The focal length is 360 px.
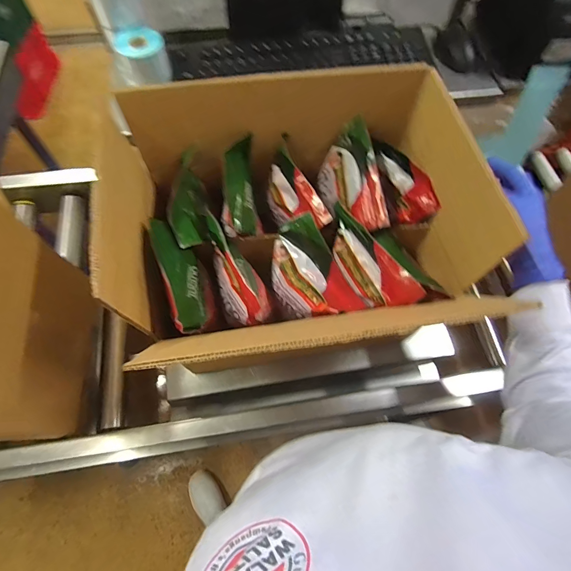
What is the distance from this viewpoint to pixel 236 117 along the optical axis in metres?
0.495

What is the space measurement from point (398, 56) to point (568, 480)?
25.47 inches

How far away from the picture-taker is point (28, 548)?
3.911ft

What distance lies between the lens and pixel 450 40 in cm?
65.3

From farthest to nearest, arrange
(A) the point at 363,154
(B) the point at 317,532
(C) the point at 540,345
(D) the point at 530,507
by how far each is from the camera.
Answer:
(A) the point at 363,154
(C) the point at 540,345
(B) the point at 317,532
(D) the point at 530,507

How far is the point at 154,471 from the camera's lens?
130.2 cm

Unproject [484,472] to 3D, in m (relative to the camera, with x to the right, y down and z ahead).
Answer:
(0.130, 0.122, 0.237)

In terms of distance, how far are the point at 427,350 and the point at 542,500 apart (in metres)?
0.460

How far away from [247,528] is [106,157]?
1.292 feet

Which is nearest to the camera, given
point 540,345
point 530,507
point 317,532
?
point 530,507

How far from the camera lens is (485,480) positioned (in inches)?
9.04

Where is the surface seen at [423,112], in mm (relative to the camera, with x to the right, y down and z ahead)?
(183, -229, 481)

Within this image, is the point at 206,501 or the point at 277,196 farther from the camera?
the point at 206,501

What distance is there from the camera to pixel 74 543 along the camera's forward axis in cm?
121.5

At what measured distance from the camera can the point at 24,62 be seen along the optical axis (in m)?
1.987

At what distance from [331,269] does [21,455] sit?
0.540 meters

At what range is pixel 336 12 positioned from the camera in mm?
660

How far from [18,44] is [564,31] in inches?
94.78

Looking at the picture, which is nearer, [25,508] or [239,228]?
[239,228]

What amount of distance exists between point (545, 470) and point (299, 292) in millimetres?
305

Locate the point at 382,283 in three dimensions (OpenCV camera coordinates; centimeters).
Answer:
(12.1, -0.3, 45.6)

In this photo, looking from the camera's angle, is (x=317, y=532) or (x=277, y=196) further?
(x=277, y=196)

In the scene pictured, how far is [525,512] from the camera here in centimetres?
20.1
